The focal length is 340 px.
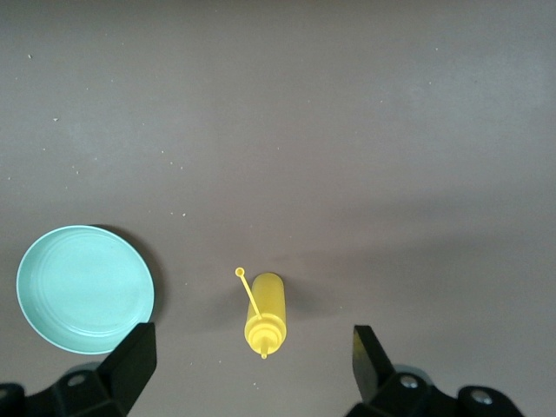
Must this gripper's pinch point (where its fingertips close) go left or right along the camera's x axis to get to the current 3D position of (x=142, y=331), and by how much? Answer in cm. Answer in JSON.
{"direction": "left", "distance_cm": 4.6}

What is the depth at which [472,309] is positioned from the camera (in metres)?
0.522

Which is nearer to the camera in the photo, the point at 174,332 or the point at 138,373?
the point at 138,373

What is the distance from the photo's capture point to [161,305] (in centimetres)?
51.8

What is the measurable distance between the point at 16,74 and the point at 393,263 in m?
0.604

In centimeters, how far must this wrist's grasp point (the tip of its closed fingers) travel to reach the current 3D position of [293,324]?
38.0

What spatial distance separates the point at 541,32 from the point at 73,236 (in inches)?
28.45

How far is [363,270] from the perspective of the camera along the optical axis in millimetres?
510

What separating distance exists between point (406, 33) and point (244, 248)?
1.244ft

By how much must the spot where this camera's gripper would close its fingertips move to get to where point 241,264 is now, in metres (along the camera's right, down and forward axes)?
(-0.047, 0.023, 0.344)

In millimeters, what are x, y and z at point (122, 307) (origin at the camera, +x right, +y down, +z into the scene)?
(-241, 150, 512)

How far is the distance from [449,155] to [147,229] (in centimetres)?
45.7

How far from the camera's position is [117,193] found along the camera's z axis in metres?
0.490

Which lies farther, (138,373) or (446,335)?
(446,335)

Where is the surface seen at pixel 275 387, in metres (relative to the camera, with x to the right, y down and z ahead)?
(-0.007, 0.288, 0.541)

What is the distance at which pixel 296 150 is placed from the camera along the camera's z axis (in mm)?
482

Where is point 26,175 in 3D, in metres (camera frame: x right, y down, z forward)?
(-0.370, -0.050, 0.485)

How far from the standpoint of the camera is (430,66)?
0.466 meters

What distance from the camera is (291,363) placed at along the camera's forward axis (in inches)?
21.04

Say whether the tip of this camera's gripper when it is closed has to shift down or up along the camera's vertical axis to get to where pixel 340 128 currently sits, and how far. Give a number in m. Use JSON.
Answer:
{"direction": "up", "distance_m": 0.176}

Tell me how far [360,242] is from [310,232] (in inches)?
3.05

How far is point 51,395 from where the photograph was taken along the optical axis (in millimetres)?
100

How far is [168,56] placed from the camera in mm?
462

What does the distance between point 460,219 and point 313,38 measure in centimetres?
33.8

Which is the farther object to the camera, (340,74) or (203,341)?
(203,341)
